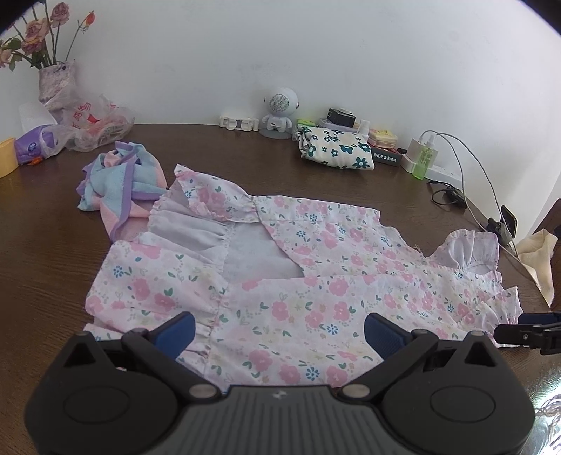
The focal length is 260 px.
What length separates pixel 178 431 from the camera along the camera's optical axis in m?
0.043

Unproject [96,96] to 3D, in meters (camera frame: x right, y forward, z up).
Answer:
(-0.498, 0.476, 0.424)

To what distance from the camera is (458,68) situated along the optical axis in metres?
0.471

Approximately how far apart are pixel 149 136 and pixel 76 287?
0.452 meters

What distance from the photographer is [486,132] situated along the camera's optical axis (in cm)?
59.1

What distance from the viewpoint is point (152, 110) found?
0.582 m

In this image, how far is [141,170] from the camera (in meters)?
0.315

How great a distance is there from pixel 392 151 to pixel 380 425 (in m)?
0.698

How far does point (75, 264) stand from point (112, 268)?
0.093m

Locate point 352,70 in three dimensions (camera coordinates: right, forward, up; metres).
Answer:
(0.184, 0.529, 0.467)

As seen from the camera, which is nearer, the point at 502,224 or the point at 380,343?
the point at 380,343

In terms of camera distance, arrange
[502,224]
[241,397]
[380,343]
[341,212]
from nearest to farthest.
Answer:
[241,397] < [380,343] < [341,212] < [502,224]

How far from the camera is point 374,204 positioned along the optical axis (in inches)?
16.27

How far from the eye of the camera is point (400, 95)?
56.2 cm

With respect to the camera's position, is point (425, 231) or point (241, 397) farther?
point (425, 231)

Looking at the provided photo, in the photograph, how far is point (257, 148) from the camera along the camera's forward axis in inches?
20.37

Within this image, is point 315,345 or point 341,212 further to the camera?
point 341,212

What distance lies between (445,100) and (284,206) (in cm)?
65.4

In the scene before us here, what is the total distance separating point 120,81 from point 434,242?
0.846 m

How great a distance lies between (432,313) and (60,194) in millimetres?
550

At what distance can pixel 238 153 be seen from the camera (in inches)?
19.04

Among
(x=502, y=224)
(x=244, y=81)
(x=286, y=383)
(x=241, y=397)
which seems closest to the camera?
(x=241, y=397)

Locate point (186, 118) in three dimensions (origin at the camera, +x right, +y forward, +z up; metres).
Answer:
(-0.256, 0.610, 0.365)
